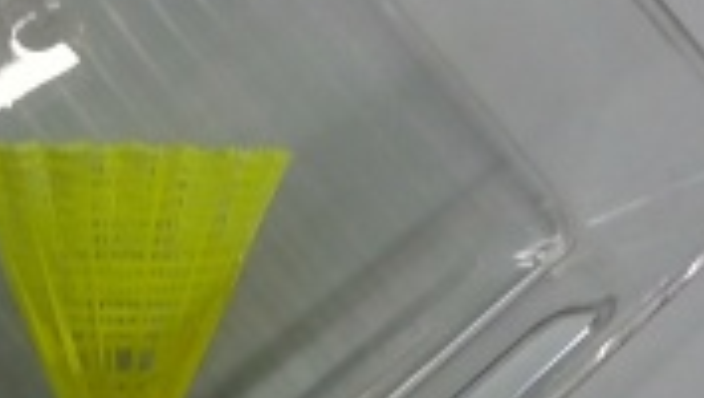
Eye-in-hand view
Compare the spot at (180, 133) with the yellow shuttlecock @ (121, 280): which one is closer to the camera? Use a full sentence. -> Of the yellow shuttlecock @ (121, 280) and the spot at (180, 133), the one nearer the lens is the yellow shuttlecock @ (121, 280).
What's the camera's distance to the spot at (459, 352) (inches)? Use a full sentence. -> The spot at (459, 352) sits 8.4 in from the camera.
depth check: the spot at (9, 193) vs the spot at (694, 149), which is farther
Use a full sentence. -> Of the two, the spot at (9, 193) and the spot at (694, 149), the farther is the spot at (694, 149).
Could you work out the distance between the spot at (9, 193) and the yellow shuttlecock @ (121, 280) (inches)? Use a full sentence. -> Measured in 3D, the distance from the spot at (9, 193) to the yellow shuttlecock @ (121, 280) is 1.1 in.
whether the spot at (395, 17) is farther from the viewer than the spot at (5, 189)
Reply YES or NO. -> YES
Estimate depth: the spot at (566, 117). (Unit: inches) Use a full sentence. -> In camera coordinates, the spot at (566, 117) has a depth of 9.0 in.
